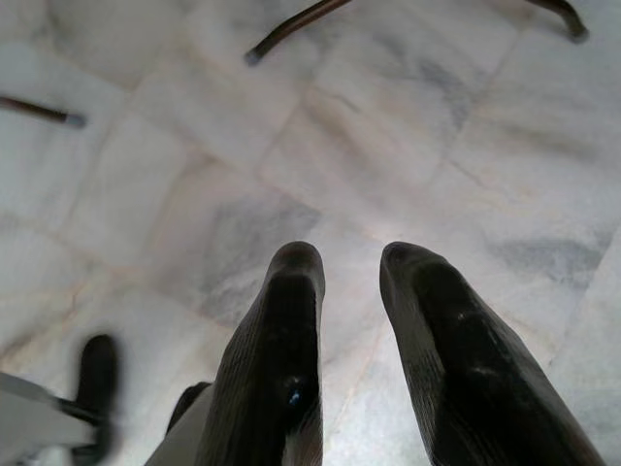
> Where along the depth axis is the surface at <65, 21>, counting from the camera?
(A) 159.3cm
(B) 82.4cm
B
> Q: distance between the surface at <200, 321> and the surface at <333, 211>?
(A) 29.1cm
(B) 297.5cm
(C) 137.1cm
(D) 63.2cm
A
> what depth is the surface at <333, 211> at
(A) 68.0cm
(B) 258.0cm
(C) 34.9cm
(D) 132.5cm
A
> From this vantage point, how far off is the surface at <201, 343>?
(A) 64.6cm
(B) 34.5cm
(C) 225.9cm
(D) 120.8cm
A
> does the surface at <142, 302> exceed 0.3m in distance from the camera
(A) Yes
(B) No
A
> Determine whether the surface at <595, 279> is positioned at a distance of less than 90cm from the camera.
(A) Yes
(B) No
A
